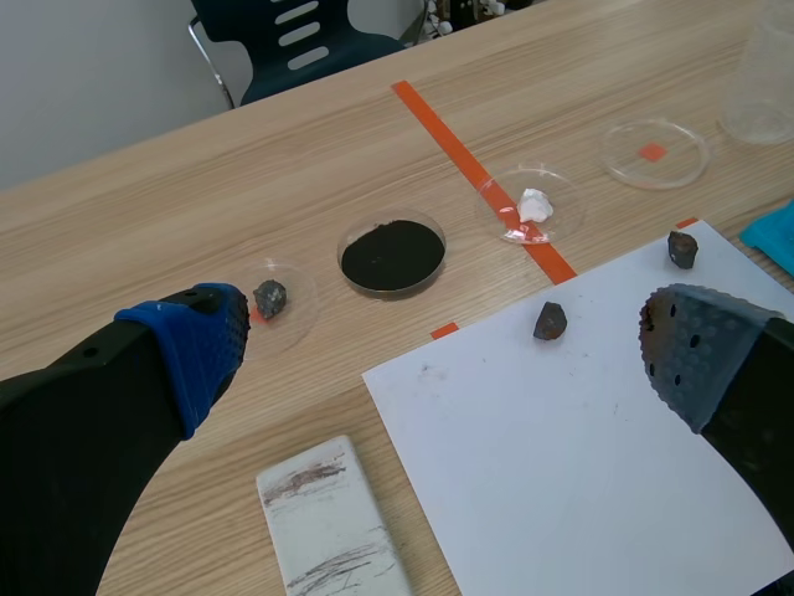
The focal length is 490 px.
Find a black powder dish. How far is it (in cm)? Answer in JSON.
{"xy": [392, 253], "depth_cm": 40.3}
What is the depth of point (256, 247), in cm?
43.1
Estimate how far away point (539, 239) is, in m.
0.397
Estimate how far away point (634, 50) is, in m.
0.538
